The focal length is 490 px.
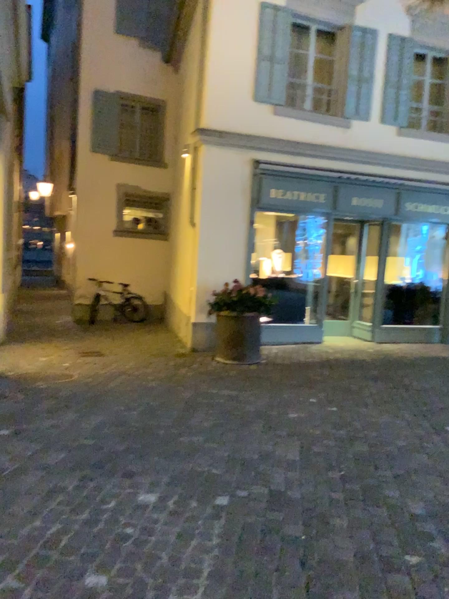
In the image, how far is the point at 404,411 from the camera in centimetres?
451

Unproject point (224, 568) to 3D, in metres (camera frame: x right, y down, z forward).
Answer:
(0.00, 1.13, 2.02)

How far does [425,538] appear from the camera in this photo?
7.73 ft

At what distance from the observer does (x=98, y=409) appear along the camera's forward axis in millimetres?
4043

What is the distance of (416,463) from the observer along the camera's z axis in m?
3.31

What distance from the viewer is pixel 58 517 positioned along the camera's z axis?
2.34m

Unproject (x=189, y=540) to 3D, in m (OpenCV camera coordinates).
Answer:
(-0.15, 1.11, 2.21)

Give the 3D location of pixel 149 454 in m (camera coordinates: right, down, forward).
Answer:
(-0.48, 1.04, 3.20)

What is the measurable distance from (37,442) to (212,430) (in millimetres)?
1246

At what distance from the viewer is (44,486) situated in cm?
265

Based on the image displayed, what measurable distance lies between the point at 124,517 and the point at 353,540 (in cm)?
109

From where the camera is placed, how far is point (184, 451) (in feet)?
10.8

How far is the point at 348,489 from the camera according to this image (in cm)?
285

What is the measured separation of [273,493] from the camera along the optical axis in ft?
8.98
